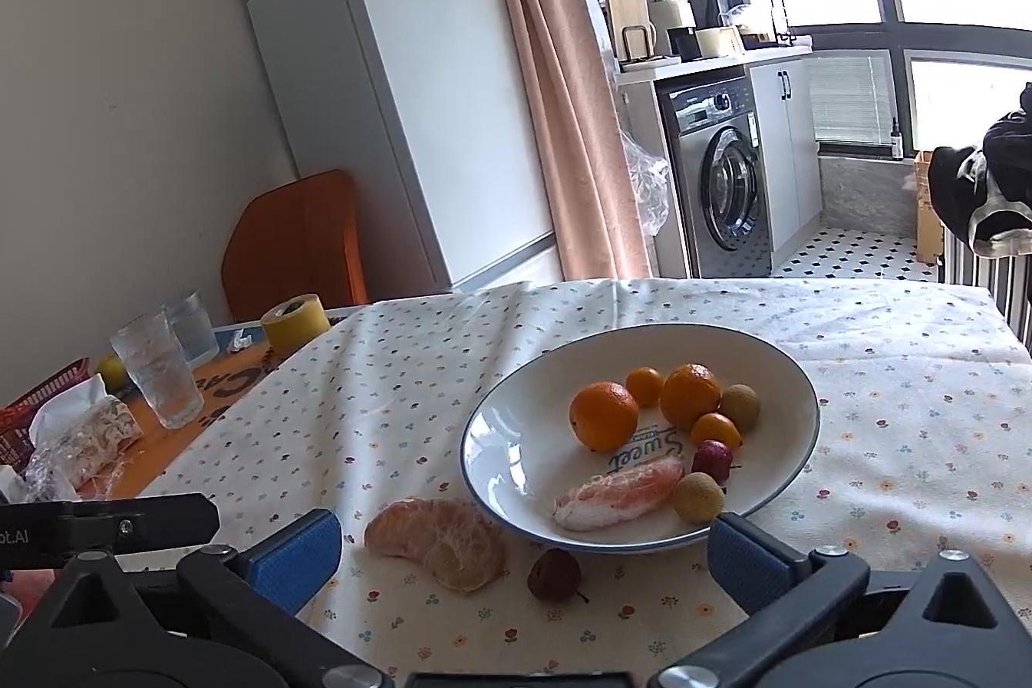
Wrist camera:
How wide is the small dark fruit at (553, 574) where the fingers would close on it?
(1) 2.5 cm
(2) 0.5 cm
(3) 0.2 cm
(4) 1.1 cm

(1)

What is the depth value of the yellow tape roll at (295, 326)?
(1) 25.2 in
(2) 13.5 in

(1)

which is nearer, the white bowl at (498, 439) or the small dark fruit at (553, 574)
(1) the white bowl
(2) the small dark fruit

(2)

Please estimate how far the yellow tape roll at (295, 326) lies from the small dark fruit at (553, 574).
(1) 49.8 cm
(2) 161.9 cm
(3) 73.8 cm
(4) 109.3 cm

(1)

